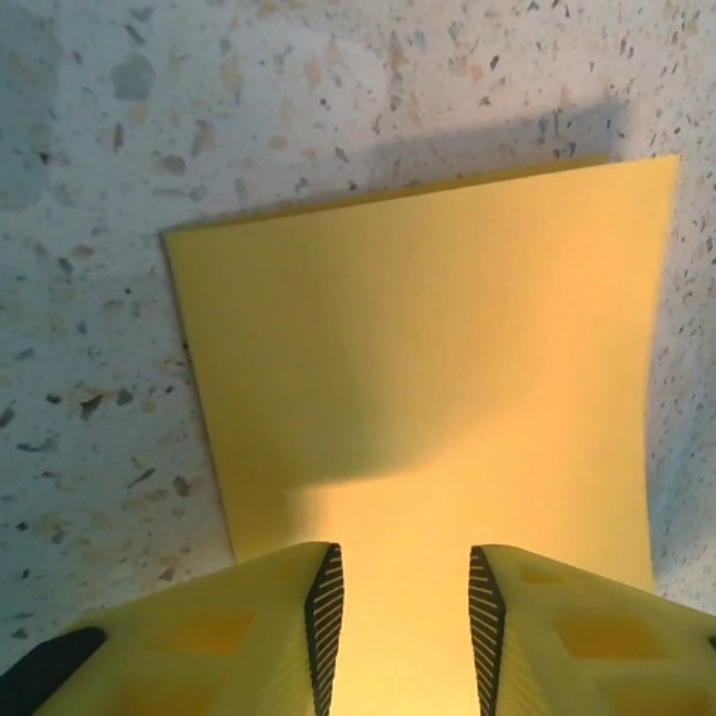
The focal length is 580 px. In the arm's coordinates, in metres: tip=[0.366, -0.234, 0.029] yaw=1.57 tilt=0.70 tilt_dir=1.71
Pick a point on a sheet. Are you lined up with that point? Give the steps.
Sheet: pixel (428, 358)
Going straight down, the gripper lands at: (397, 563)
Error right in the image ≈ 0.005 m
Error up in the image ≈ 0.035 m
Image right, in the arm's axes = (cos(yaw), sin(yaw)) = (cos(1.57), sin(1.57)) = (0.001, 1.000)
Image up, in the arm's axes = (-sin(yaw), cos(yaw)) = (-1.000, 0.001)
Move = error right * image right + error up * image up = 0.005 * (0.001, 1.000) + 0.035 * (-1.000, 0.001) = (-0.035, 0.005) m
New position = tip + move = (0.366, -0.234) + (-0.035, 0.005) = (0.331, -0.229) m
Length of the move = sqrt((-0.035)^2 + 0.005^2) = 0.035 m
Lined up (within 0.02 m)? 0.035 >= 0.02, so no
